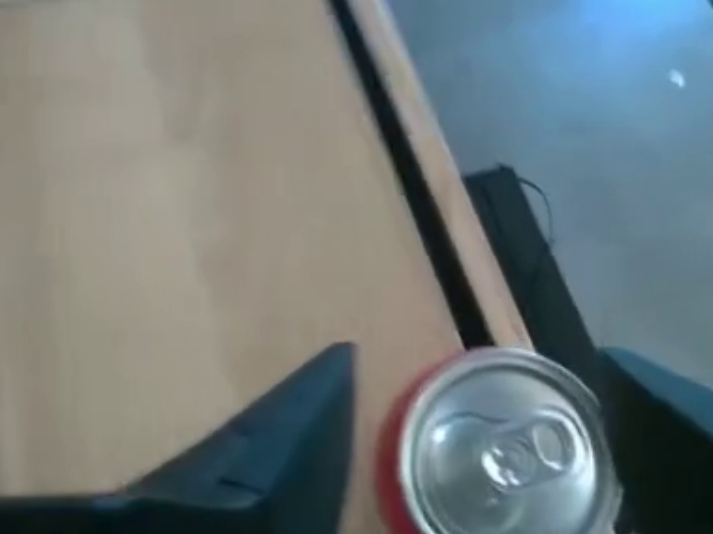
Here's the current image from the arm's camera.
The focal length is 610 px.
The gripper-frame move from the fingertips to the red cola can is 0 centimetres right, 5 centimetres down and 3 centimetres forward.
